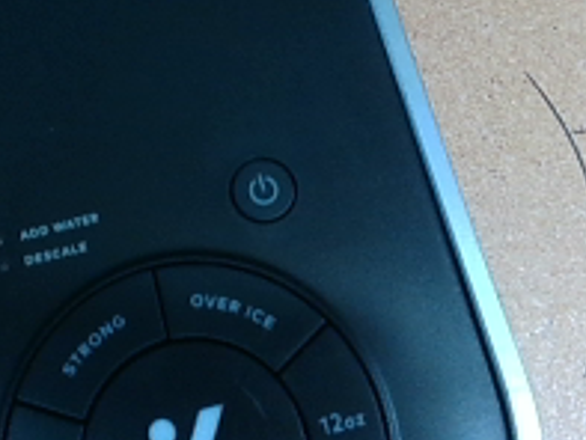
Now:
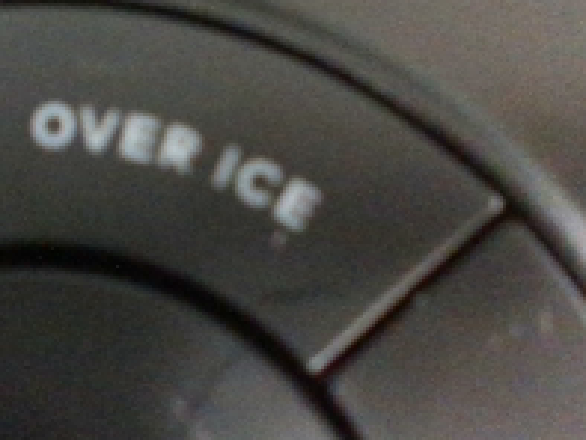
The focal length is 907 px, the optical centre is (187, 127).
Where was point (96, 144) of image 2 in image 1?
[210, 305]
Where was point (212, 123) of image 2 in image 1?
[243, 299]
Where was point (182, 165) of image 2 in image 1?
[236, 311]
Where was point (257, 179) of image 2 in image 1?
[257, 315]
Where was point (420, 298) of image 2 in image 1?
[305, 348]
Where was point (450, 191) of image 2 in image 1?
[312, 317]
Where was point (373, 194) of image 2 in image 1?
[290, 319]
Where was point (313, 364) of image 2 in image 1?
[275, 369]
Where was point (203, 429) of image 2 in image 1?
[244, 387]
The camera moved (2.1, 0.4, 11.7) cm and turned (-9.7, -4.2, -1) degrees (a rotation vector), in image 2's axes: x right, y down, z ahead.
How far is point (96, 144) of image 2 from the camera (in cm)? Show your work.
Same point in image 1: (210, 305)
Lens distortion: small
Corrected for the turn = (210, 305) rotated by (9.7, 4.2, 1) degrees = (274, 151)
Disparity in x = 274 - 96 = 178 px
Pixels from centre = 274 - 187 = 87 px
Depth = (focal length * move right - pixels from centre * move ahead) / disparity = (907 * 2.1 - 87 * 11.7) / 178 = (1904.7 - 1017.9) / 178 = 886.8 / 178 = 5.0 cm
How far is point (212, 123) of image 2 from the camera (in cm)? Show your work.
Same point in image 1: (243, 299)
Lens distortion: small
Corrected for the turn = (243, 299) rotated by (9.7, 4.2, 1) degrees = (307, 146)
Disparity in x = 307 - 212 = 95 px
Pixels from centre = 307 - 187 = 120 px
Depth = (focal length * move right - pixels from centre * move ahead) / disparity = (907 * 2.1 - 120 * 11.7) / 95 = (1904.7 - 1404) / 95 = 500.7 / 95 = 5.3 cm
